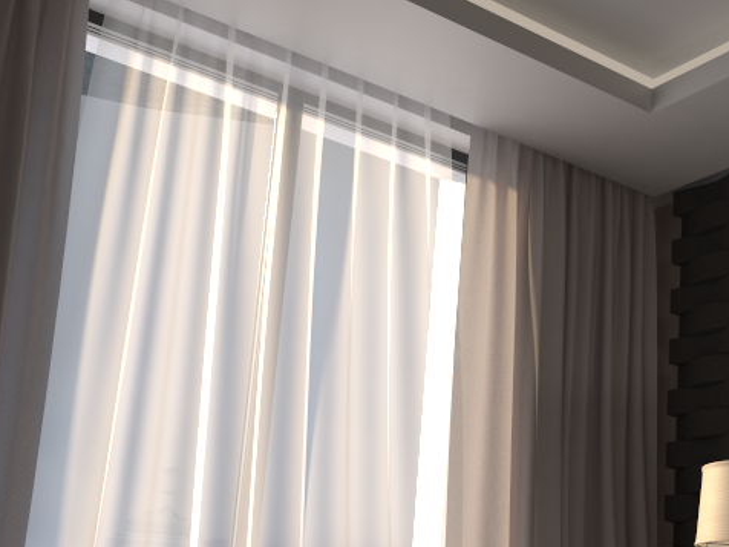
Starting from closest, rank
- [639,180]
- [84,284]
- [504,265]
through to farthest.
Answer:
[84,284] < [504,265] < [639,180]

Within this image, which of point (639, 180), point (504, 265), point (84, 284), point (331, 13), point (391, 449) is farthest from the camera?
point (639, 180)

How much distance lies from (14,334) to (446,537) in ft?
5.29

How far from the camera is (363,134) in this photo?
458 centimetres

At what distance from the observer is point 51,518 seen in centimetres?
366

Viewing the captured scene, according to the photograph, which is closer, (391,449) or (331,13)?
(331,13)

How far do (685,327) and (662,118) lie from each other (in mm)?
900

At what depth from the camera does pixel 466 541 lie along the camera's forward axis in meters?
4.48

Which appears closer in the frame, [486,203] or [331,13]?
[331,13]

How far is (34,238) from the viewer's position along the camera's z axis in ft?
12.1

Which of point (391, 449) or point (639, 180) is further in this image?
point (639, 180)

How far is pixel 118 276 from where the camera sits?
388 cm

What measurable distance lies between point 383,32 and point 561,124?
0.87 m

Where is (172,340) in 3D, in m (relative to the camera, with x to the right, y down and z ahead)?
(-0.55, 0.20, 3.96)

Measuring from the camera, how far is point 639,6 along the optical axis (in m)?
4.23

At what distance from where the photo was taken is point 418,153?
15.3ft

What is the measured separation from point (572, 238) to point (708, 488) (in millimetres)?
1486

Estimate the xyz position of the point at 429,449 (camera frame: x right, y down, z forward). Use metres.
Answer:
(0.22, 0.59, 4.47)

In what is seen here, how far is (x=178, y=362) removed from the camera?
3971mm

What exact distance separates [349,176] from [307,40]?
463 mm

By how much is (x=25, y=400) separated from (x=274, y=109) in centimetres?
127

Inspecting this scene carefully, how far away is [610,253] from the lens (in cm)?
510

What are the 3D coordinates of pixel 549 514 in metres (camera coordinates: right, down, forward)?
(0.65, 0.84, 4.65)
